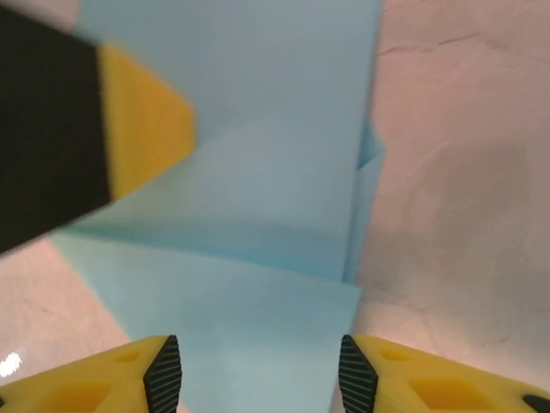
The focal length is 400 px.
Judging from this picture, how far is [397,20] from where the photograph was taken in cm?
13.0

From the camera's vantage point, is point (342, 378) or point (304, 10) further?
point (304, 10)

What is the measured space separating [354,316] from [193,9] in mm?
136

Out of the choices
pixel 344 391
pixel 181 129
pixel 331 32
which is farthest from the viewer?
pixel 331 32

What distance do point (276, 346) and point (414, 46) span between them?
11.5 cm

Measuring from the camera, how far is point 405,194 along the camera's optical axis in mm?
132

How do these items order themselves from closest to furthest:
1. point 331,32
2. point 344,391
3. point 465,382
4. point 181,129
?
point 465,382 → point 344,391 → point 181,129 → point 331,32

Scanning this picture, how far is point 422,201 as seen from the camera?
5.11 inches

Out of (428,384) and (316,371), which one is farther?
(316,371)

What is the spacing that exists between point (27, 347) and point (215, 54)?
0.652 ft

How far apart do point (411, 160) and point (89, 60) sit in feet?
0.322

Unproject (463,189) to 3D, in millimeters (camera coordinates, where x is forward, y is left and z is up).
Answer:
(125, -58, 5)

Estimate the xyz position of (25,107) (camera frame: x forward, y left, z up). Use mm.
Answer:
(77, 50, 20)

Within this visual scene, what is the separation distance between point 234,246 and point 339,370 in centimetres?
7.3

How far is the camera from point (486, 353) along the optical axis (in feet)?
0.409

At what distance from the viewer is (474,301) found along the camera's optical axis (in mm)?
125

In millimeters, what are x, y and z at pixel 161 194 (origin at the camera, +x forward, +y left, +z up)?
(162, 47, 5)

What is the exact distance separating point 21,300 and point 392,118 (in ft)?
0.736

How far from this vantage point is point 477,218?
12.3cm

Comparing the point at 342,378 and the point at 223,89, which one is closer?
the point at 342,378

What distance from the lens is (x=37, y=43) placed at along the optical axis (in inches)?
3.03

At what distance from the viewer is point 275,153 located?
0.149 metres

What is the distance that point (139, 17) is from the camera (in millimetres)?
172
